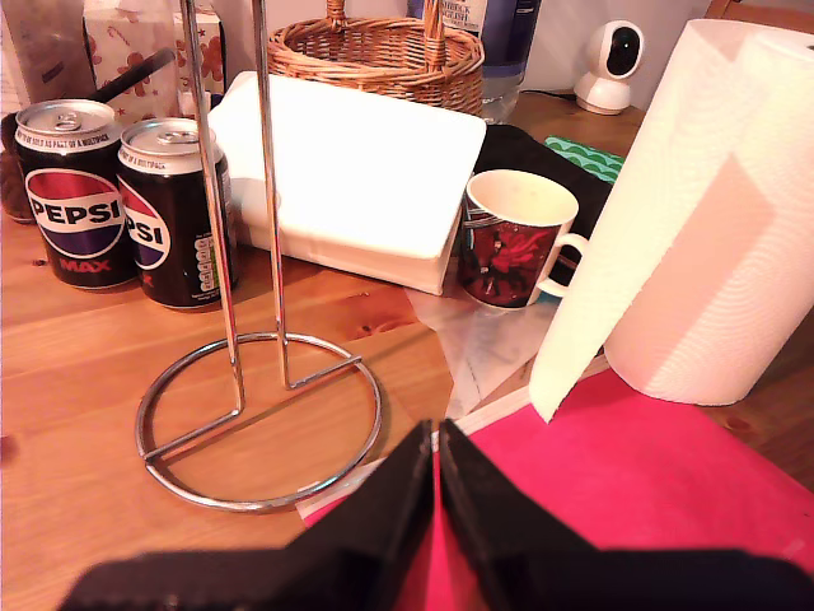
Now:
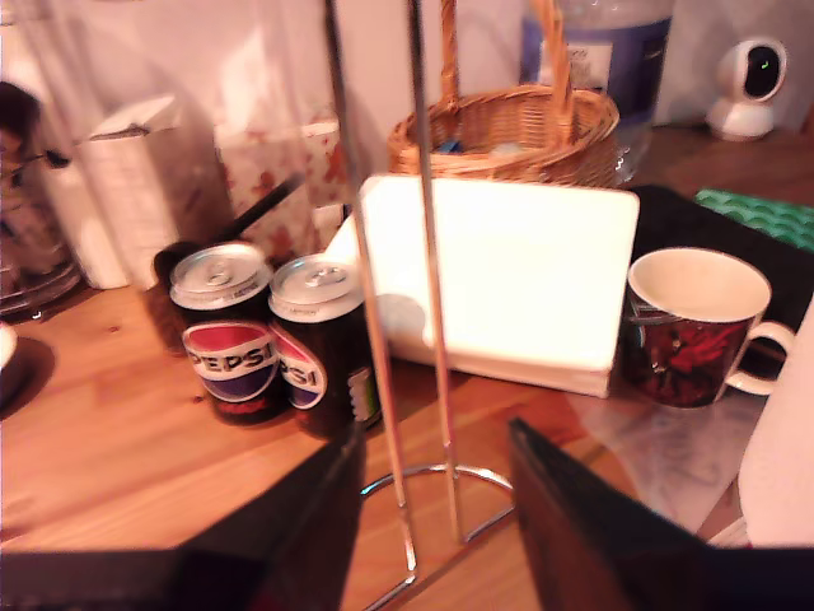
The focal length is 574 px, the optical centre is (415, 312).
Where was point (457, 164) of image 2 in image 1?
[329, 69]
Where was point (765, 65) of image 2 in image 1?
[626, 45]
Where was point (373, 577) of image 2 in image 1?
[200, 414]
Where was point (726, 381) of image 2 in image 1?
[537, 285]
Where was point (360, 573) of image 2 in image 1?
[188, 411]
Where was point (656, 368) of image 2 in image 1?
[482, 268]
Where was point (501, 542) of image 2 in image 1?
[326, 393]
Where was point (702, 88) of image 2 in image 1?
[573, 60]
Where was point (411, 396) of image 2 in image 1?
[261, 280]
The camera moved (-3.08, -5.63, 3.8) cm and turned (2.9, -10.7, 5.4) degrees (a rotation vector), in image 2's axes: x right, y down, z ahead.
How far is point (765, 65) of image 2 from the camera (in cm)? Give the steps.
Match in image 1: (626, 45)
Lens distortion: small
Corrected for the turn = (626, 45) rotated by (-2.9, 10.7, -5.4) degrees = (723, 33)
Disparity in x = 723 - 765 = -42 px
Pixels from centre = 723 - 415 = 308 px
Depth = (focal length * move right - pixels from centre * move ahead) / disparity = (574 * (-3.08) - 308 * 3.8) / (-42) = (-1767.92 - 1170.4) / (-42) = -2938.32 / (-42) = 70.0 cm
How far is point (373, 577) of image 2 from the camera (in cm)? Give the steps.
Match in image 1: (200, 414)
Lens distortion: small
Corrected for the turn = (200, 414) rotated by (-2.9, 10.7, -5.4) degrees = (325, 453)
Disparity in y = 453 - 577 = -124 px
Pixels from centre = 453 - 312 = 141 px
Depth = (focal length * move down - pixels from centre * move ahead) / disparity = (574 * (-5.63) - 141 * 3.8) / (-124) = (-3231.62 - 535.8) / (-124) = -3767.42 / (-124) = 30.4 cm
